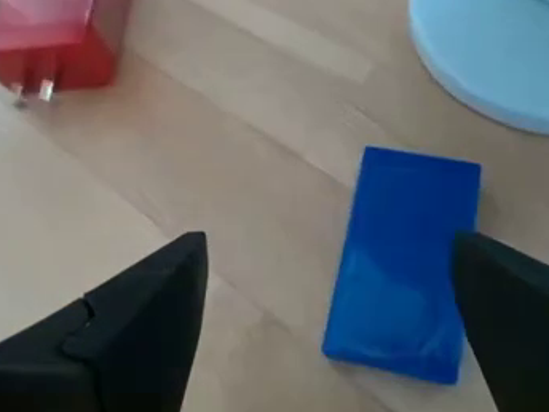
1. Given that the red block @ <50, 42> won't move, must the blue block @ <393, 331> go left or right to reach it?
Left.
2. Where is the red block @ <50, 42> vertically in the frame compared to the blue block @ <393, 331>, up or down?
Up.
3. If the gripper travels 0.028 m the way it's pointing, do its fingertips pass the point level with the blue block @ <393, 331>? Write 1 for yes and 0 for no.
1
